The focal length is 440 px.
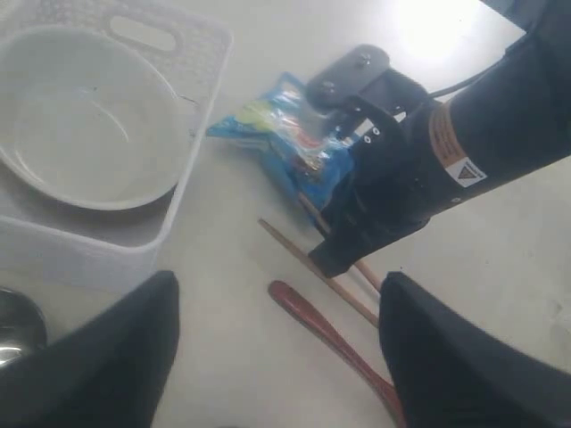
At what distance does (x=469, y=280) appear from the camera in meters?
0.410

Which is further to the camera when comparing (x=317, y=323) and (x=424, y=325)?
(x=317, y=323)

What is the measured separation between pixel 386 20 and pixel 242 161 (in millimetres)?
352

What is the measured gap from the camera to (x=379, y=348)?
344 mm

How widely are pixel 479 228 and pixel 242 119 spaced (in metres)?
0.267

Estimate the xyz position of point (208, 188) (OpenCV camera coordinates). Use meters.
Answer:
(-0.066, -0.005, 0.379)

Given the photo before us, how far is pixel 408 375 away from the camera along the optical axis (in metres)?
0.100

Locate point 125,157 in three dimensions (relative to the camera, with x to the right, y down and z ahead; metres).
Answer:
(-0.115, -0.027, 0.318)

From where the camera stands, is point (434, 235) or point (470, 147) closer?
point (470, 147)

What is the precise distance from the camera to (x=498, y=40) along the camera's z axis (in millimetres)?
683

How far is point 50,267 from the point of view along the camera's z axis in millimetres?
279

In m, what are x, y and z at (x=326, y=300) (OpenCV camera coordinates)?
(0.033, 0.085, 0.352)

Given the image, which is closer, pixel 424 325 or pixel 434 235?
pixel 424 325

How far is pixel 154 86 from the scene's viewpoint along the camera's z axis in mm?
320

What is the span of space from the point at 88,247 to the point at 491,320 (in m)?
0.339

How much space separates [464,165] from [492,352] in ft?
0.570

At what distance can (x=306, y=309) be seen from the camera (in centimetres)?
33.5

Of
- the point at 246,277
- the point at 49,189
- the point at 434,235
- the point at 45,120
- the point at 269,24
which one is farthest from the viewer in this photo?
the point at 269,24

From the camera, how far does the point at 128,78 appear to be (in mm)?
319

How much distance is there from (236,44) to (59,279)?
1.037 feet

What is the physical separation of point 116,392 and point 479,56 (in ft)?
2.233

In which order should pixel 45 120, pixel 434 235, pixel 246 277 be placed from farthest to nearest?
pixel 434 235 > pixel 246 277 > pixel 45 120

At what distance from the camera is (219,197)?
1.237ft
